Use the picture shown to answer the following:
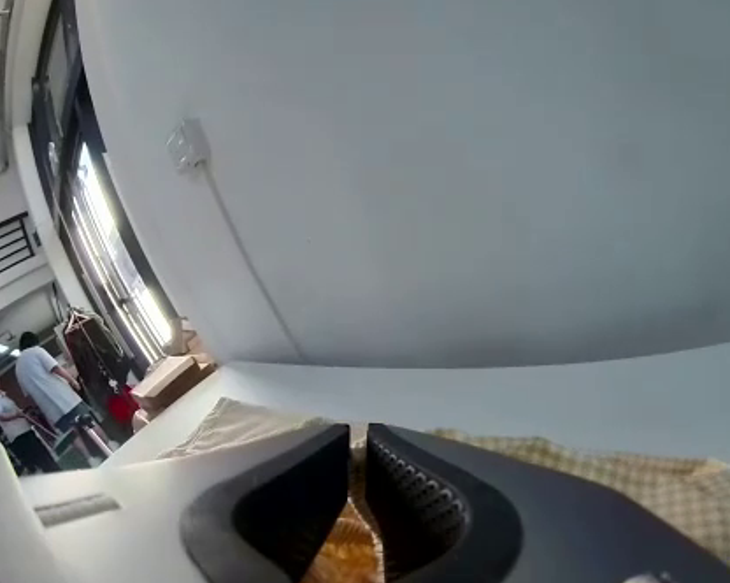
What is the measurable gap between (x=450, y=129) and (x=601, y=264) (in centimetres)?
24.3

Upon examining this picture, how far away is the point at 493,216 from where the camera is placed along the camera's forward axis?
29.8cm

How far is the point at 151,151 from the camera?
19.88 inches

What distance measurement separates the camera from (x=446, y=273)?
1.163 ft

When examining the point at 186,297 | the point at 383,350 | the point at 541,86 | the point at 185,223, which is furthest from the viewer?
the point at 186,297

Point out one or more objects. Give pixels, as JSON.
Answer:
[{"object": "cloth", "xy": [336, 562]}]

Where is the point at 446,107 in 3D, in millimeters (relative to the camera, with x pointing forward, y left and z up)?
(268, -95, 214)

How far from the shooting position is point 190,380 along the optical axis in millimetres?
690

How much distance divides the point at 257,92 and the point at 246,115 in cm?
4.4

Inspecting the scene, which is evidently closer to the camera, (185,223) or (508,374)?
(508,374)

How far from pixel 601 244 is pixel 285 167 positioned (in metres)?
0.45

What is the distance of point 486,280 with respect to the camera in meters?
0.33

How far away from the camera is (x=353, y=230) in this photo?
0.39 metres

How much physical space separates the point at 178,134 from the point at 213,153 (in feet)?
0.30

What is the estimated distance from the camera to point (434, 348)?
410 mm

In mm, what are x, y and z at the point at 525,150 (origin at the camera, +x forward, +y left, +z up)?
(252, -179, 159)

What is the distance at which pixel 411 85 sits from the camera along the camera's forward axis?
272 millimetres

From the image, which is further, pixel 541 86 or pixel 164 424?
pixel 164 424
